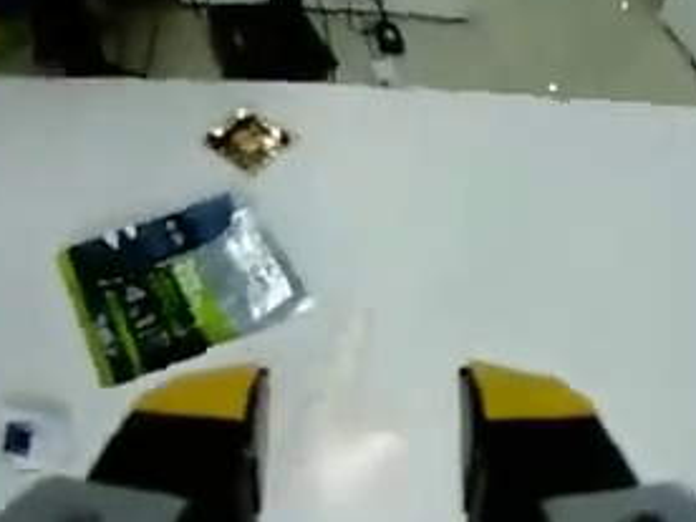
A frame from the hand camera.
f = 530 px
Which has the larger distance to the camera, the point at x=8, y=442 or the point at x=667, y=341? -> the point at x=667, y=341
What's the z-distance of the point at x=346, y=437 from the camera? Spell it out. -> three hundred twenty-six millimetres
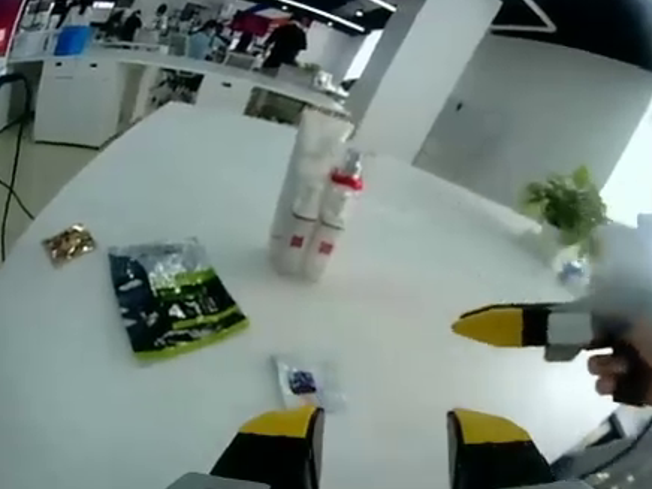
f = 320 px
Which has the larger distance to the camera, the point at x=165, y=180 or the point at x=349, y=347? -> the point at x=165, y=180
What's the z-distance of the point at x=365, y=483 from the camera? Spell it out. -> one hundred eighty-nine millimetres
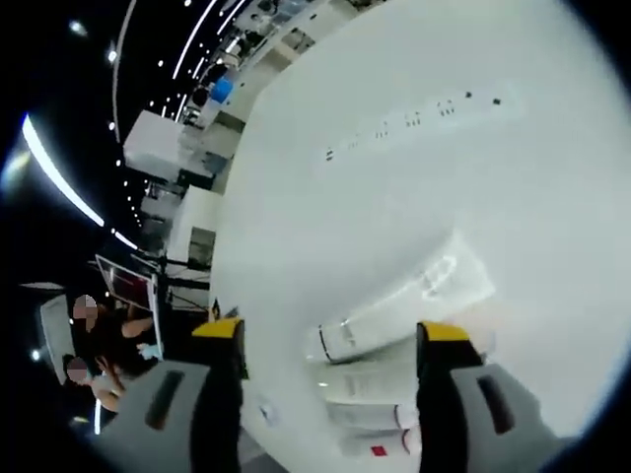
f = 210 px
Which has the larger distance to the camera, the point at x=492, y=161 or the point at x=379, y=207? -> the point at x=379, y=207
What's the z-distance of the point at x=483, y=173 from the camera? Spell it out. -> one hundred seventy-four millimetres
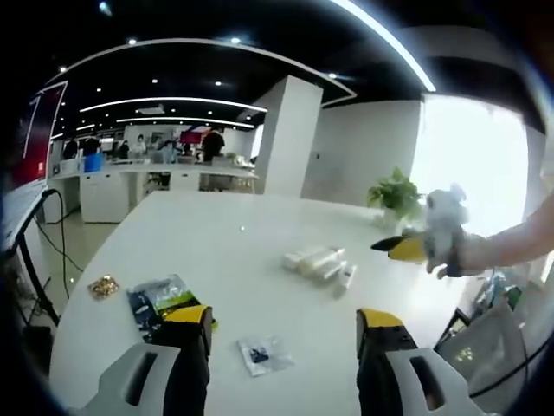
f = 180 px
Which has the larger distance to the camera, the point at x=208, y=146 or the point at x=286, y=102? -> the point at x=208, y=146
What's the z-distance of the point at x=291, y=115 from the camera? Spell it out. -> two thousand four hundred twenty-nine millimetres
